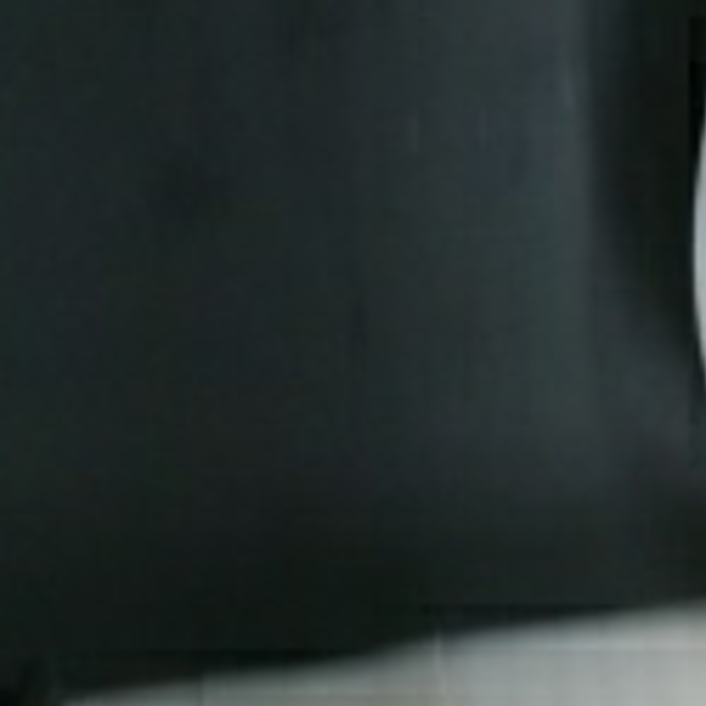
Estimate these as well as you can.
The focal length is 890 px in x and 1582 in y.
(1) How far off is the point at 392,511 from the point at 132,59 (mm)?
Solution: Just about 72mm.
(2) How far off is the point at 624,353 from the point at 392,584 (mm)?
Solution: Just about 54mm.
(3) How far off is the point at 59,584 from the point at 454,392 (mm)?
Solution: Just about 83mm.
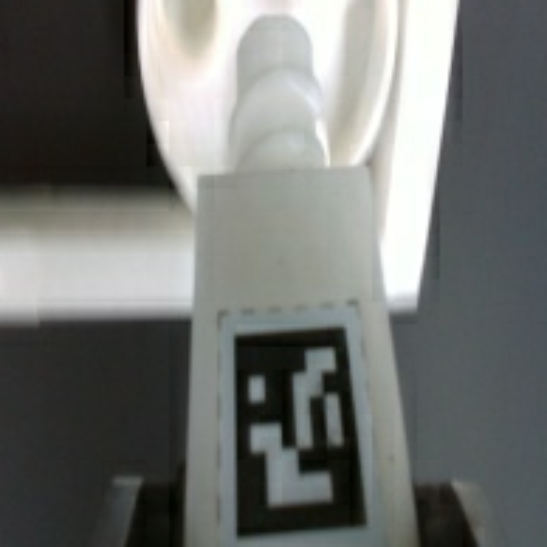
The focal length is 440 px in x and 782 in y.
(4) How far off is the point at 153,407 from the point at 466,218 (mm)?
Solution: Just about 176mm.
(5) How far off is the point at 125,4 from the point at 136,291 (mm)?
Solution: Just about 71mm.
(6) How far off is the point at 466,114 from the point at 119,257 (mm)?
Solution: Just about 170mm.
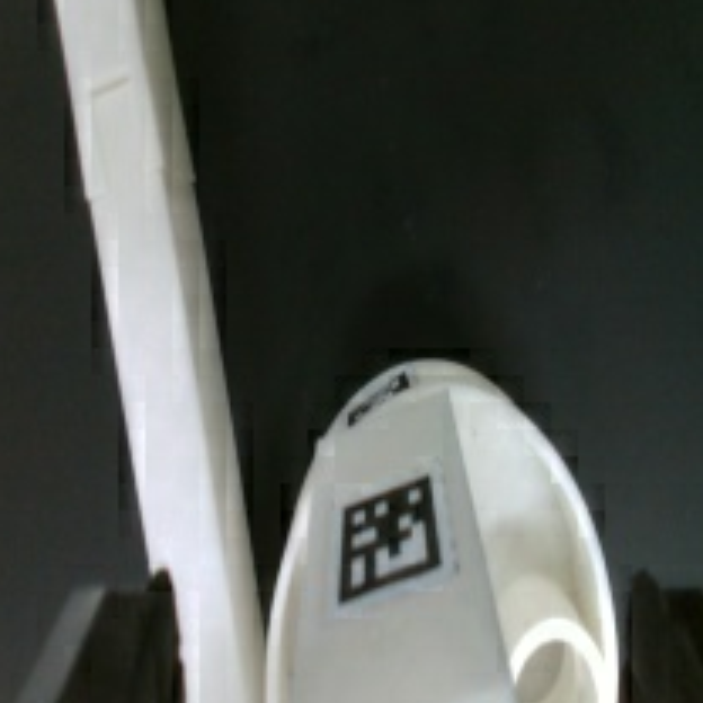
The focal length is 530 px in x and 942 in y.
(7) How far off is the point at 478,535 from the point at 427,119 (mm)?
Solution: Just about 98mm.
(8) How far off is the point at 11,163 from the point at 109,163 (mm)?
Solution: Just about 55mm.
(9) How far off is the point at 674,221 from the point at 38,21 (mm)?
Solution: Just about 211mm.
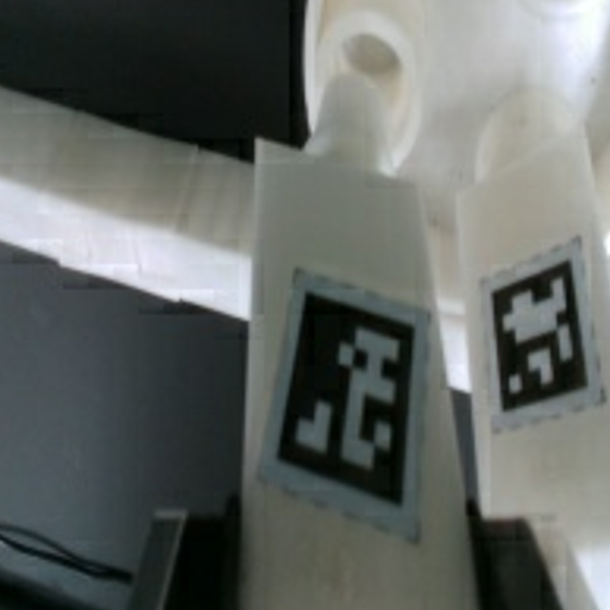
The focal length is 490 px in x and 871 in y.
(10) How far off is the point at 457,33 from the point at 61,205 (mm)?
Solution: Just about 147mm.
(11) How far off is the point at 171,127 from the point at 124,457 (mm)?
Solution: Just about 168mm.
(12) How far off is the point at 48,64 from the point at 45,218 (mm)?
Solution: Just about 37mm.
